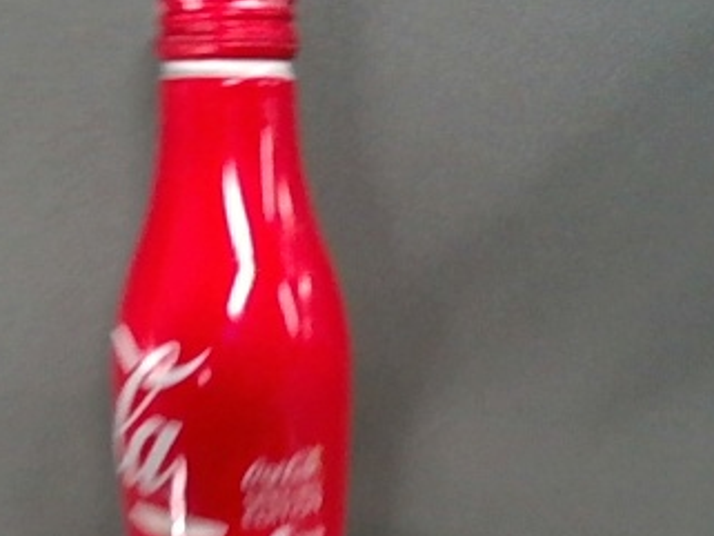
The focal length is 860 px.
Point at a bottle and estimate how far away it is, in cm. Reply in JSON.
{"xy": [230, 332], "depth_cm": 15.0}
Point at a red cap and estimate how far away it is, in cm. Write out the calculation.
Pixel: (221, 10)
Opposite edges: (161, 11), (292, 11)
Size in the image = 292 - 161 = 131 px
Real size ≈ 2.4 cm
Depth = focal length * real size / size in the image = 860 * 2.4 / 131 = 15.8 cm
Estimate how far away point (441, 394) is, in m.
0.212
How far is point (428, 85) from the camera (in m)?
0.192
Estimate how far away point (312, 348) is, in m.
0.158
